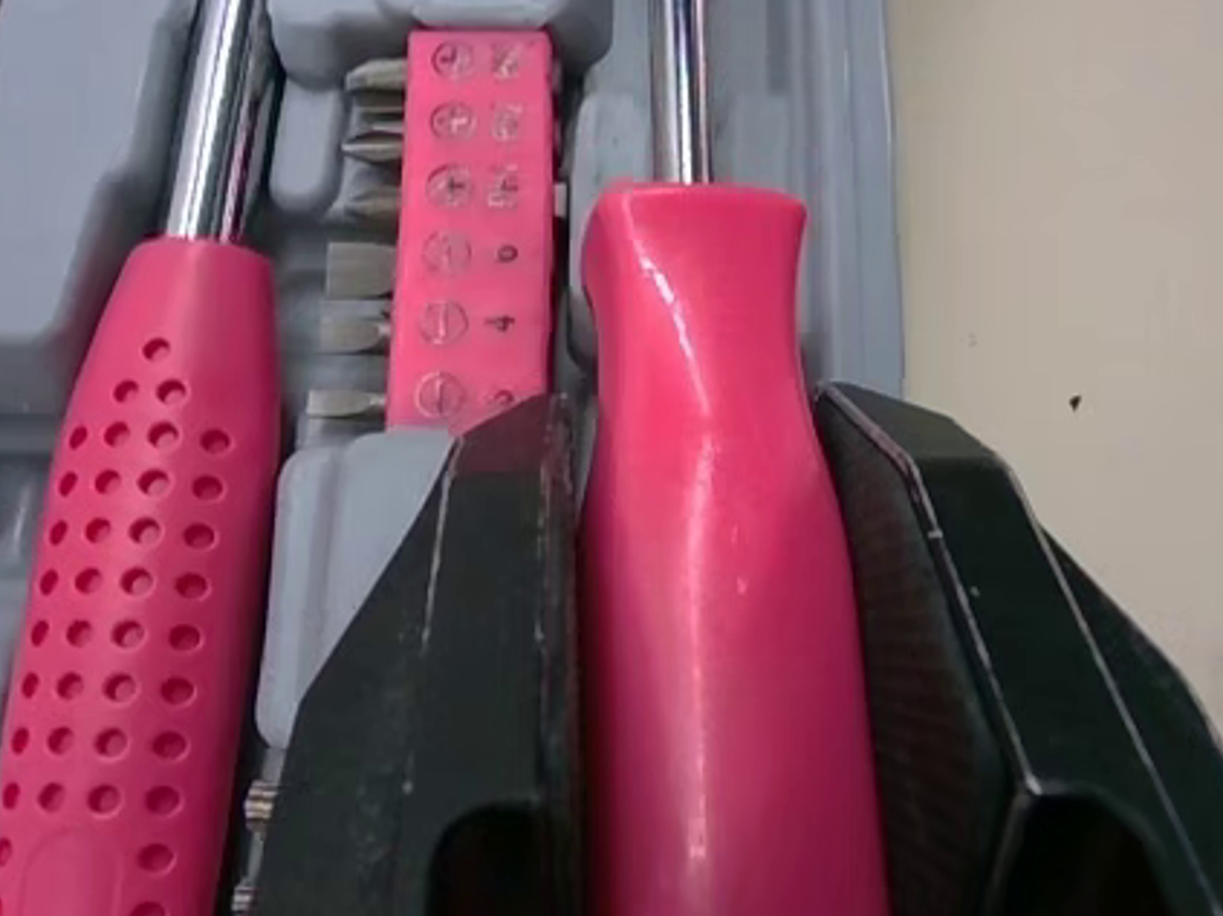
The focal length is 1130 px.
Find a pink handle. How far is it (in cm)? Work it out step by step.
Position in the image: (143, 622)
Edge pixels: (22, 645), (247, 679)
Size in pixels = sqrt((247 - 22)^2 + (679 - 645)^2) = 228 px
Physical size: about 1.9 cm
Depth = focal length * physical size / size in pixels = 1130 * 1.9 / 228 = 9.4 cm
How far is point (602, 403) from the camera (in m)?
0.092
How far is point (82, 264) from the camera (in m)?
0.115
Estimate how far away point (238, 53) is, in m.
0.123
